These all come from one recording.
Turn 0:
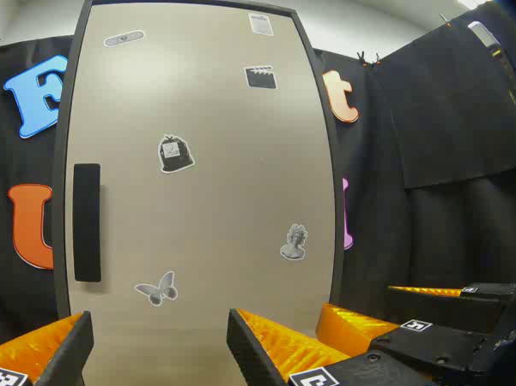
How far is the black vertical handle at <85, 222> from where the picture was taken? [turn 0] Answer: 0.24 m
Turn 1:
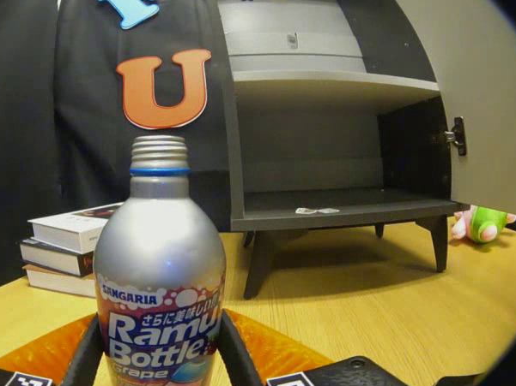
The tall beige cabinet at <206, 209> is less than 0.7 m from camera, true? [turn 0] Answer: yes
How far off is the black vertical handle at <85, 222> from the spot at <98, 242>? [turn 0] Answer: 0.03 m
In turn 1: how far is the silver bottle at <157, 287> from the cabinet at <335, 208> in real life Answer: 0.31 m
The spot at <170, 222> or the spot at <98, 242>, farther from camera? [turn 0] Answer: the spot at <170, 222>
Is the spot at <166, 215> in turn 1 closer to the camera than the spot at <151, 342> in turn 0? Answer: yes
